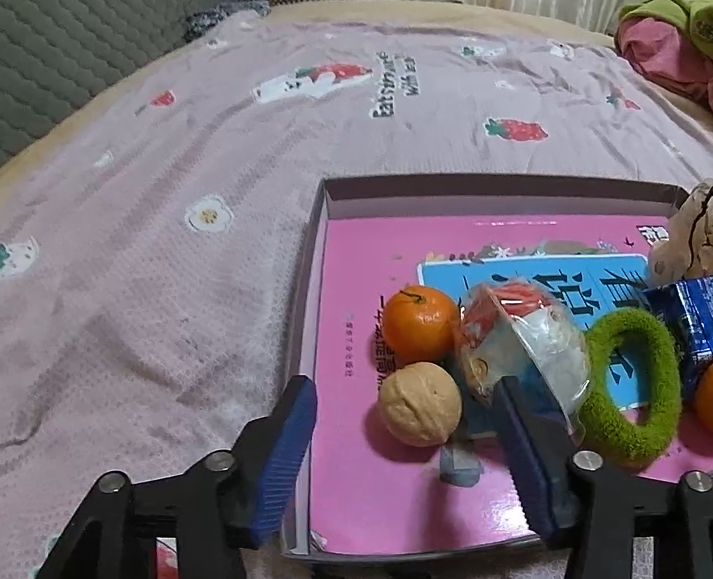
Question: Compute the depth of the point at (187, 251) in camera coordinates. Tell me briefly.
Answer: I'd say 23.9 cm.

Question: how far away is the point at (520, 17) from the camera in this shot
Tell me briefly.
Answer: The point at (520, 17) sits about 108.4 cm away.

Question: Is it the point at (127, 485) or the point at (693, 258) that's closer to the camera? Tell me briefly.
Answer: The point at (127, 485) sits closer.

